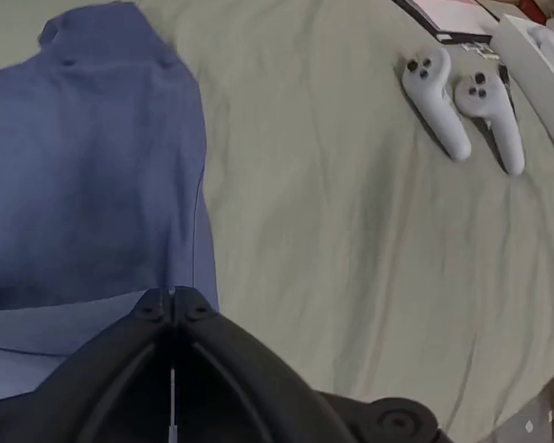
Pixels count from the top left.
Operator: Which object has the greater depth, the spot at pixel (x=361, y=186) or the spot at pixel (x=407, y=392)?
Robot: The spot at pixel (x=361, y=186).
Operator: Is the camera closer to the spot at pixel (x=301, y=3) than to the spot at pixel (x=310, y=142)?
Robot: No.
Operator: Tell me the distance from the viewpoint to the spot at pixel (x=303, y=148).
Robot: 29.3 centimeters.
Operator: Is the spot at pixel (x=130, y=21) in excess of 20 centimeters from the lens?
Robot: Yes.
